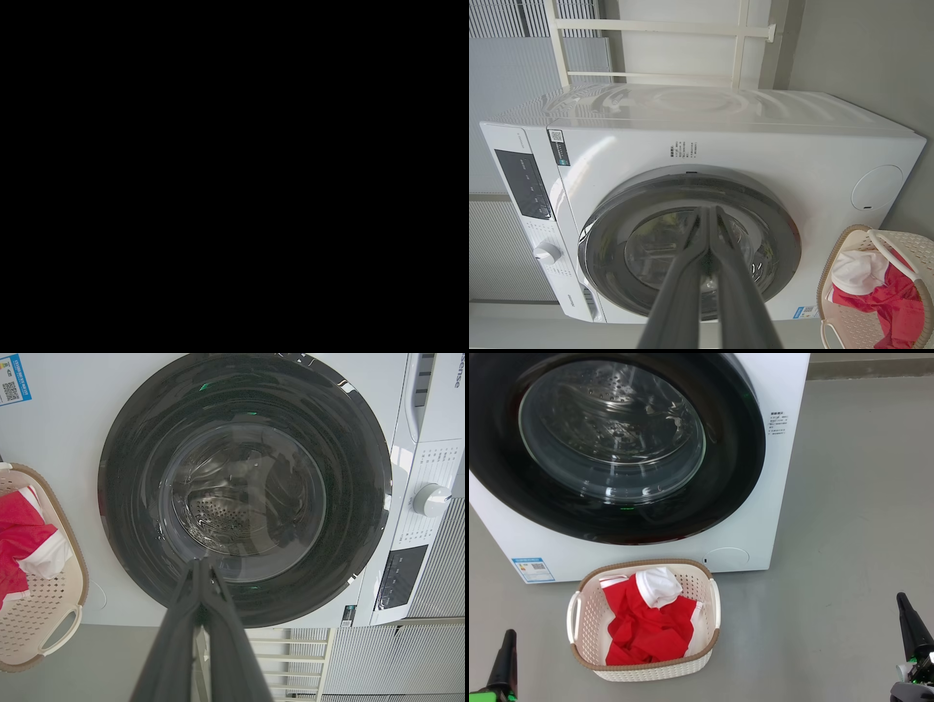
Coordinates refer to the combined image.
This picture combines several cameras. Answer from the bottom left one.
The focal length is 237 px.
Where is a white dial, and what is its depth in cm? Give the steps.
Position in the image: (430, 500)
Endpoints: (423, 514), (438, 484)
Span in the image = sqrt((438 - 423)**2 + (514 - 484)**2) = 34 px
Actual span ~ 4.9 cm
Depth = focal length * actual span / span in the image = 237 * 4.9 / 34 = 34.2 cm
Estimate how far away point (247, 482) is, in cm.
40.6
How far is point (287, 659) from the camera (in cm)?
136.1
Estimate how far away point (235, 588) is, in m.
0.44
